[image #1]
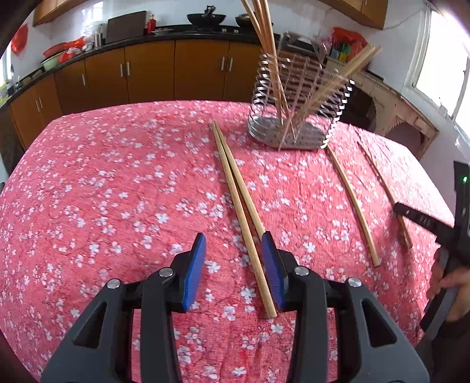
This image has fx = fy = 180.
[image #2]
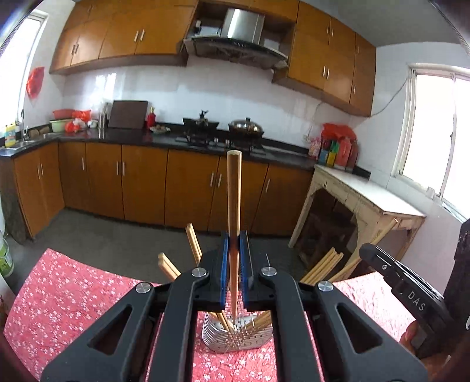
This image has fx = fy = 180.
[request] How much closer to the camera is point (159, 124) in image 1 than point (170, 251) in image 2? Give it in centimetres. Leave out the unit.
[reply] 100.1
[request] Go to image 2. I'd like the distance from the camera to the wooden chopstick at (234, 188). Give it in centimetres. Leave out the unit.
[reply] 9.6
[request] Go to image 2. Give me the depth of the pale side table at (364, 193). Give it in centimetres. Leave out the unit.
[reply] 86.2
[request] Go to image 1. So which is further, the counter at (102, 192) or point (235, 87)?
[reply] point (235, 87)
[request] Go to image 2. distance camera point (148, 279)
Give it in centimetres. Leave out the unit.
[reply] 97.4
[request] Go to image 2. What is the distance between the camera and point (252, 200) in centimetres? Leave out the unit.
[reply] 146.2
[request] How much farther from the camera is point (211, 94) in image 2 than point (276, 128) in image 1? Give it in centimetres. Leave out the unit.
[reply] 135.3
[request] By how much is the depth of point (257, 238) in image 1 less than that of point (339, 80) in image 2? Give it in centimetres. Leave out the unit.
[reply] 114.5
